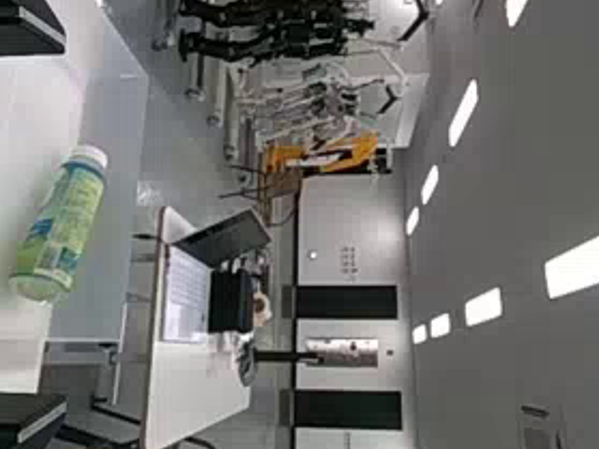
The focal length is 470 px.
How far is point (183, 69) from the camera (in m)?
3.410
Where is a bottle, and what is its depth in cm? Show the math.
Pixel: (61, 224)
Edges: (38, 214), (88, 232)
Apparent size = √((88 − 38)² + (232 − 214)²) = 53 px
Real size ≈ 5.0 cm
Distance = focal length × real size / apparent size = 470 × 5.0 / 53 = 44.3 cm
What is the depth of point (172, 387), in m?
1.194
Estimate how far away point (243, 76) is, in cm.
483.5
